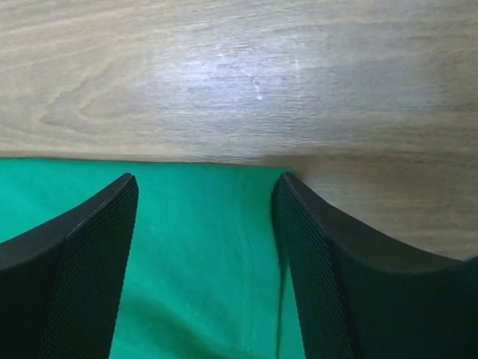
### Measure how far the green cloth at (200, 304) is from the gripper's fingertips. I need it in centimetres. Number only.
9.8

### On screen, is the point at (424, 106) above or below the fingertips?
above

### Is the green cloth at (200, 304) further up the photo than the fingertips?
no

